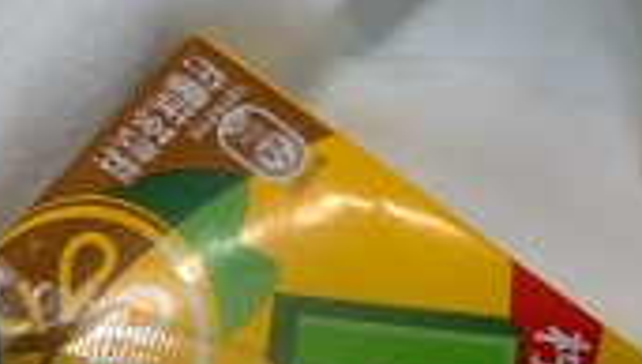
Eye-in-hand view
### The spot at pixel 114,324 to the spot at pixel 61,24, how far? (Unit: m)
0.051 meters

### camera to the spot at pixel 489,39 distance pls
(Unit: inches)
6.6 inches

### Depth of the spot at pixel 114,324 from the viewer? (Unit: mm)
94 millimeters

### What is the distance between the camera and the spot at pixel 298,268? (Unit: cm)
9.8 centimeters

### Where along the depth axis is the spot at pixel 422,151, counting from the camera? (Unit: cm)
15.3 centimeters

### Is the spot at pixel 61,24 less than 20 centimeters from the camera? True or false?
true

